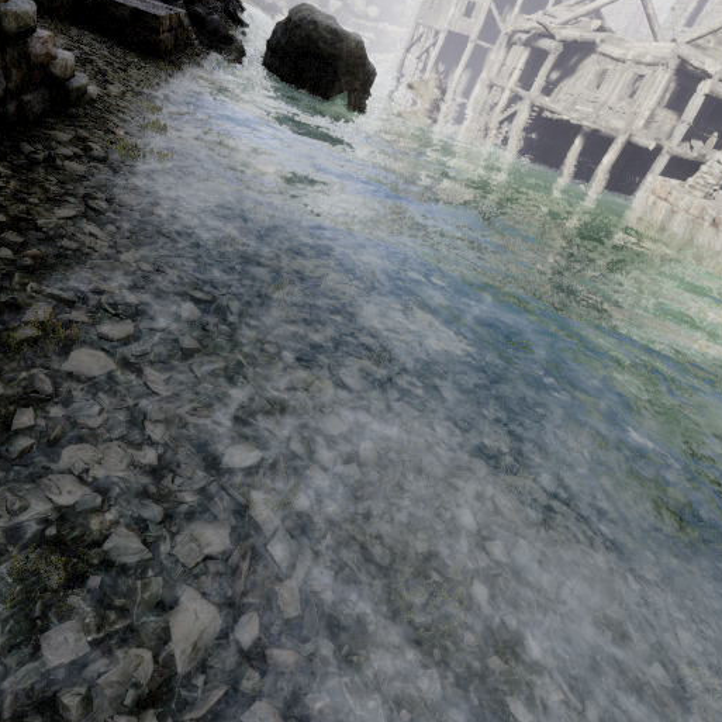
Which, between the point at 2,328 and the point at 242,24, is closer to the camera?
the point at 2,328

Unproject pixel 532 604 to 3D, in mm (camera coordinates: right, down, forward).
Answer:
(1080, 1534, 3063)

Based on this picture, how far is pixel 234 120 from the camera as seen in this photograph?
10.3 metres

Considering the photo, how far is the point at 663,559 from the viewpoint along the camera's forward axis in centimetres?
400

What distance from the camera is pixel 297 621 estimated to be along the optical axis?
2.25 meters

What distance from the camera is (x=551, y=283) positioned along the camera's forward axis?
8.98 meters

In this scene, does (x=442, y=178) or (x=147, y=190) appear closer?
(x=147, y=190)

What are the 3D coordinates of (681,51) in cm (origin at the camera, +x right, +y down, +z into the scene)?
(1251, -1215, 1764)

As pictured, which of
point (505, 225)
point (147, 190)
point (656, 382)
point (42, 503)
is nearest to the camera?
point (42, 503)

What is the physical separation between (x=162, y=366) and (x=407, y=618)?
218cm

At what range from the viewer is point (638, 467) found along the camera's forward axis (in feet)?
16.3

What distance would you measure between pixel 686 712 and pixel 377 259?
5536 millimetres

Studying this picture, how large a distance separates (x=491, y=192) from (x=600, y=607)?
13.5 m

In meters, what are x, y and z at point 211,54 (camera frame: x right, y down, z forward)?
(-5.83, -11.99, 16.42)

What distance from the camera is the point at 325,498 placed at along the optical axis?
2.91 meters

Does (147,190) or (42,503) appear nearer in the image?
(42,503)

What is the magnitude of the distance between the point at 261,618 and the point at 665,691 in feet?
8.47

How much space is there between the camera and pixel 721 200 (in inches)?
600

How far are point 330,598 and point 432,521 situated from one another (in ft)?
3.31

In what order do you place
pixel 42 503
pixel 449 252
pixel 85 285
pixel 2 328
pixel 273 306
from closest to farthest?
pixel 42 503 < pixel 2 328 < pixel 85 285 < pixel 273 306 < pixel 449 252

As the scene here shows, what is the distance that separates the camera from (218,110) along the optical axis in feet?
34.0

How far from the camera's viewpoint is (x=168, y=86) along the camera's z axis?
384 inches

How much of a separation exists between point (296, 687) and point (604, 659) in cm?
204
